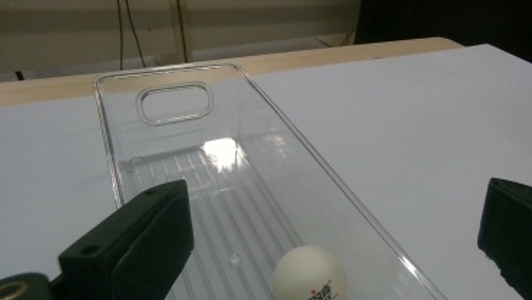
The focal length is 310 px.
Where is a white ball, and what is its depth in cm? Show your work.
Pixel: (309, 277)
Endpoints: (273, 284), (346, 284)
Apparent size = 346 − 273 = 73 px
Physical size ≈ 3.8 cm
Distance = focal length × physical size ÷ apparent size = 310 × 3.8 ÷ 73 = 16.1 cm
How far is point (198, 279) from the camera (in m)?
0.191
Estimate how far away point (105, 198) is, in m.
0.226
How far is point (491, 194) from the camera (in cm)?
8.1
